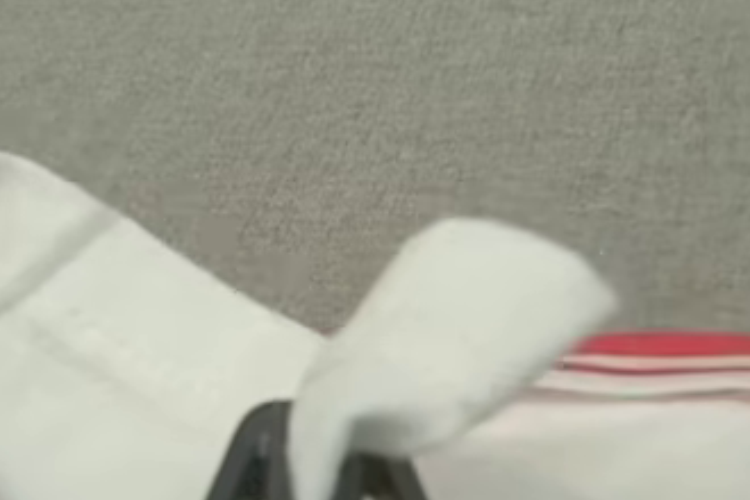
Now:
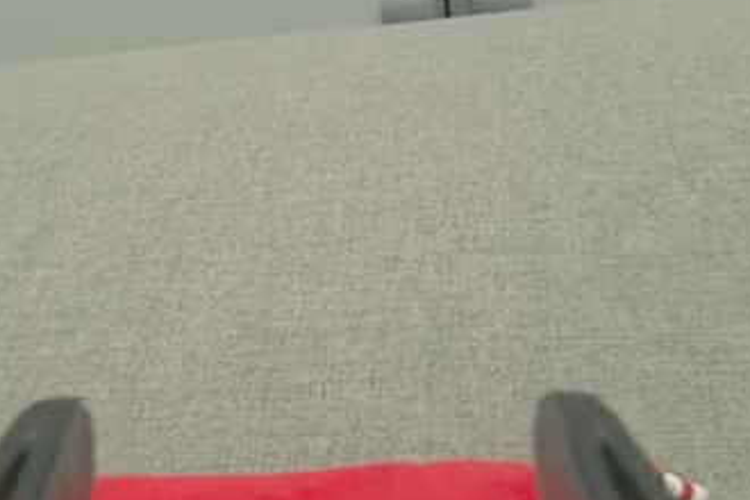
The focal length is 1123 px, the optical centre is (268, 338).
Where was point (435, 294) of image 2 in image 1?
[652, 240]
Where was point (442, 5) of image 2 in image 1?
out of view
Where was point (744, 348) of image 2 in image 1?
out of view
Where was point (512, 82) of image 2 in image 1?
out of view
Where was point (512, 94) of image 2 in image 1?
out of view
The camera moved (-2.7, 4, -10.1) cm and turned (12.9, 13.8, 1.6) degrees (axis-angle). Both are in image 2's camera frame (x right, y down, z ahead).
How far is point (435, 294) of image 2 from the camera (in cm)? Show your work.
In image 1: (652, 240)
Lens distortion: small
Corrected for the turn = (652, 240) rotated by (-12.9, -13.8, -1.6) degrees = (369, 487)
Disparity in y = 487 − 294 = 193 px
Pixels from centre = 487 − 338 = 149 px
Depth = (focal length × move down − pixels from centre × move ahead) ÷ disparity = (1123 × 4 − 149 × (-10.1)) ÷ 193 = (4492 − (-1504.9)) ÷ 193 = 5996.9 ÷ 193 = 31.1 cm
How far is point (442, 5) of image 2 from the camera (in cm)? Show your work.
In image 1: out of view, so can't triangulate
Depth by eye ≈ 81.8 cm
